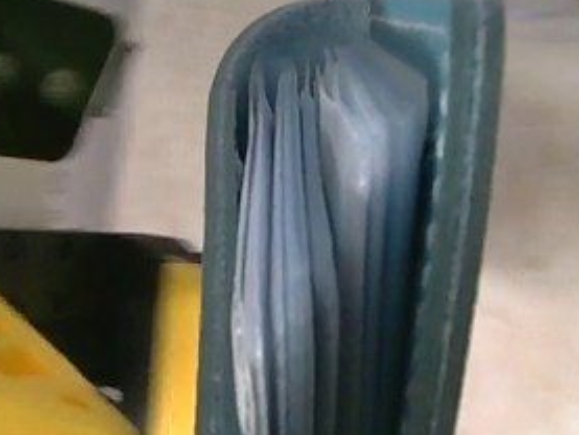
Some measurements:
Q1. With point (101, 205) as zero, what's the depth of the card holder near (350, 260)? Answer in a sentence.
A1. That's about -64.9 centimetres.

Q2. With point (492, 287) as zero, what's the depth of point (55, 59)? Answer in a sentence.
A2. That's about -5.5 centimetres.

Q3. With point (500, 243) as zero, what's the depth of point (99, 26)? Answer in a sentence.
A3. That's about -5.0 centimetres.

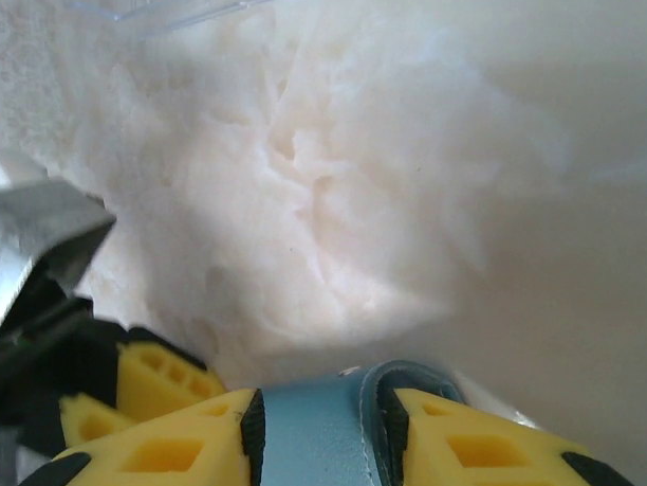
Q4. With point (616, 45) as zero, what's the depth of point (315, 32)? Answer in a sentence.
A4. That's about 4.8 centimetres.

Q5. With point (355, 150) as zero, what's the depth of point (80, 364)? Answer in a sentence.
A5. That's about 5.0 centimetres.

